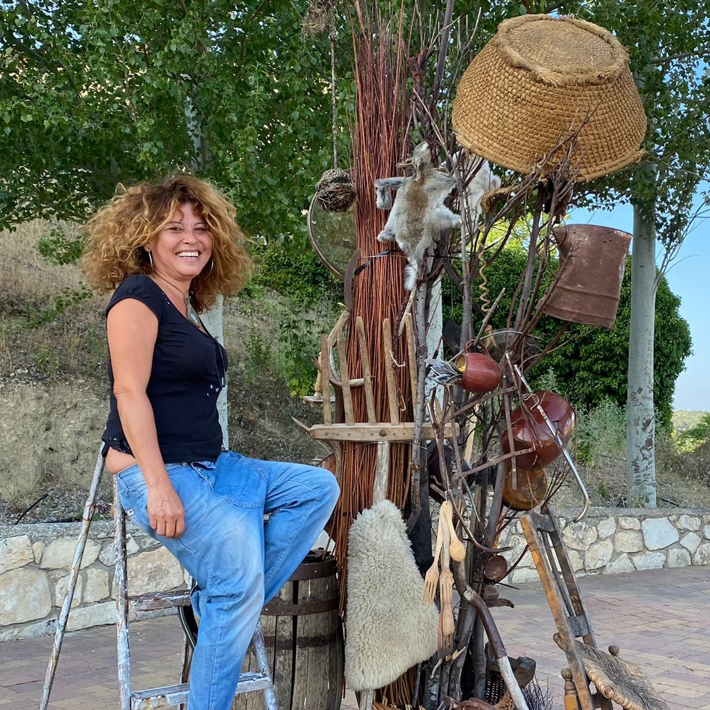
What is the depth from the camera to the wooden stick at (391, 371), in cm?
279.5
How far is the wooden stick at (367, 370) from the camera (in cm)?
284.0
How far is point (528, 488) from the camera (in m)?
2.787
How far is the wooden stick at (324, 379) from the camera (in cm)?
289.8
